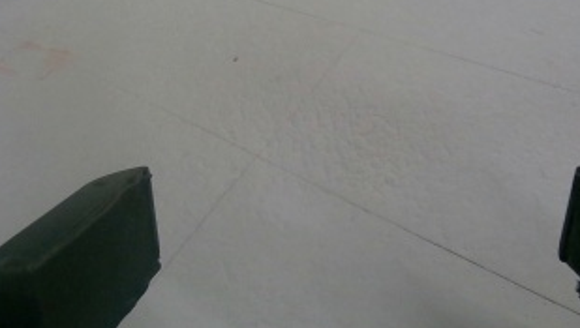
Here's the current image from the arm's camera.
Depth reading at the spot at pixel <348, 96>, in inches? A rough figure will do. Use a full sentence.

The z-distance from the camera to the spot at pixel <348, 96> is 8 inches.

Hey, which is nearer the camera, the spot at pixel <520, 199> or the spot at pixel <53, 105>? Use a full sentence.

Between the spot at pixel <520, 199> and the spot at pixel <53, 105>, the one closer to the camera is the spot at pixel <520, 199>.

Can you tell me which is farther away, the spot at pixel <214, 8> or the spot at pixel <323, 98>? Use a full sentence.

Out of the spot at pixel <214, 8> and the spot at pixel <323, 98>, the one further from the camera is the spot at pixel <214, 8>.

Estimate the distance that separates the spot at pixel <214, 8> and the spot at pixel <53, 105>. I need it in inches. A rough figure will do. Use a full sentence.

The actual distance between the spot at pixel <214, 8> and the spot at pixel <53, 105> is close to 4 inches.

Which would the camera see as farther away: the spot at pixel <366, 272> or the spot at pixel <331, 164>? Use a full sentence.

When the spot at pixel <366, 272> and the spot at pixel <331, 164> are compared by camera distance, the farther is the spot at pixel <331, 164>.

Compute the norm of the vector from the spot at pixel <323, 98> to the spot at pixel <366, 272>. I need it in inches. A rough figure will do. Use a full sentence.

The distance from the spot at pixel <323, 98> to the spot at pixel <366, 272> is 3 inches.

